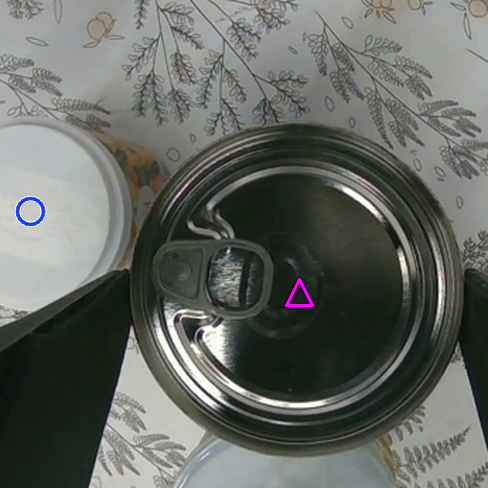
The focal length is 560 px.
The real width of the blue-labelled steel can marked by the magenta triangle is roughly 84 mm.
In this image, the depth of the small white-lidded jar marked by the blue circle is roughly 183 mm.
